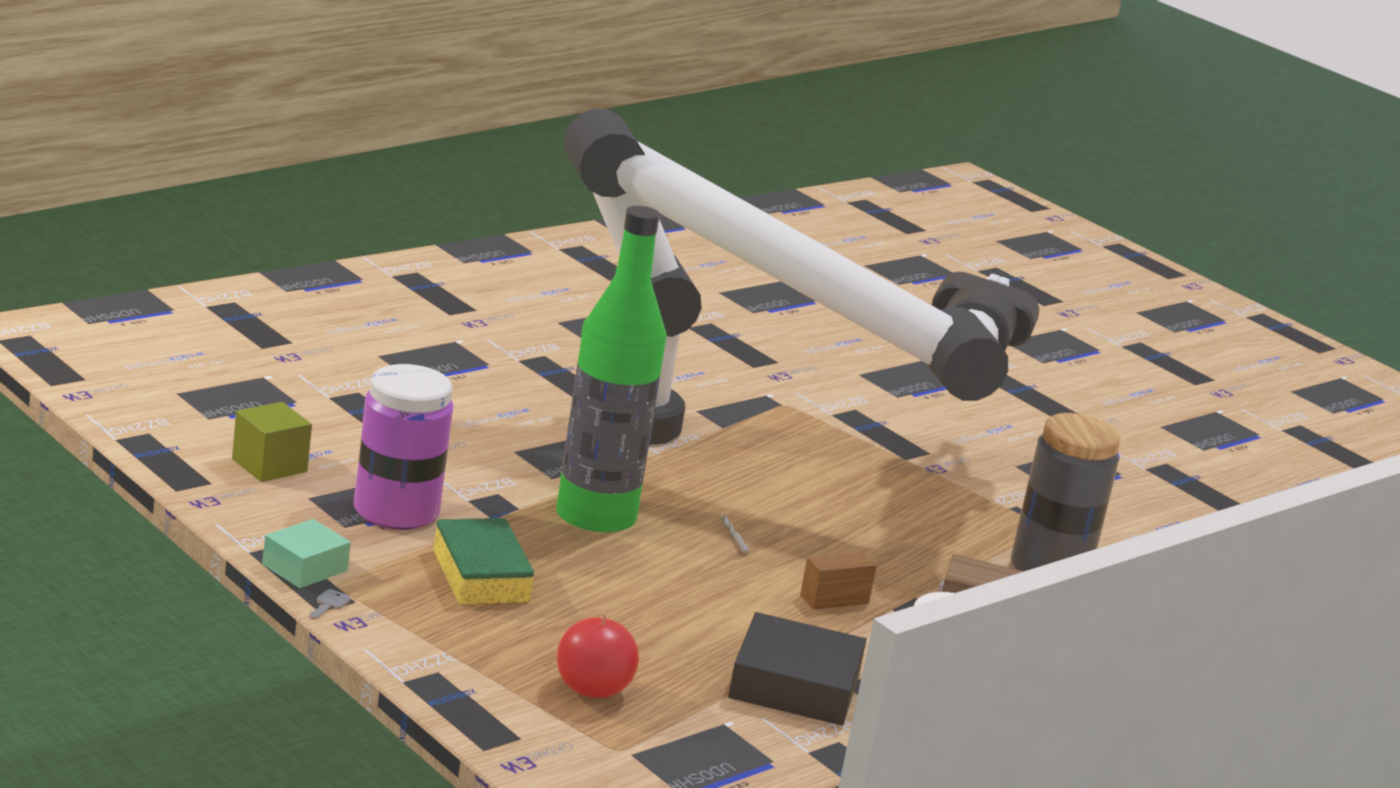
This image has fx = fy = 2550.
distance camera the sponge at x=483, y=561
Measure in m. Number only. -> 2.19
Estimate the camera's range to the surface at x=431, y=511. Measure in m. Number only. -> 2.29
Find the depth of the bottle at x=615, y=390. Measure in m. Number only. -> 2.28
